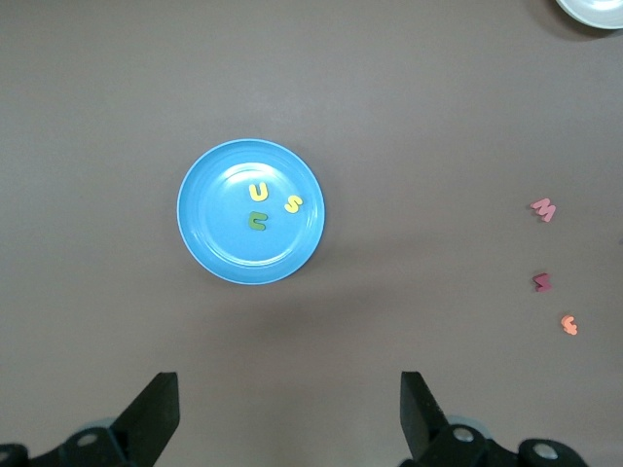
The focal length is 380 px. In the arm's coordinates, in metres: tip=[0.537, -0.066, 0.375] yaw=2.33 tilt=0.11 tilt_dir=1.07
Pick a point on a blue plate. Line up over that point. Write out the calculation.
Blue plate: pixel (225, 247)
Where the gripper would land: (298, 232)
Error right in the picture ≈ -0.103 m
Error up in the picture ≈ -0.019 m
Picture right, in the arm's axes = (cos(yaw), sin(yaw)) = (cos(2.33), sin(2.33)) = (-0.688, 0.725)
Picture up, in the arm's axes = (-sin(yaw), cos(yaw)) = (-0.725, -0.688)
Move = error right × picture right + error up × picture up = -0.103 × (-0.688, 0.725) + (-0.019) × (-0.725, -0.688) = (0.085, -0.062) m
Goal = tip + move = (0.537, -0.066) + (0.085, -0.062) = (0.622, -0.128) m
Distance to move = √(0.085² + (-0.062)²) = 0.105 m
Lined up before moving (within 0.02 m)? 0.105 ≥ 0.02, so no
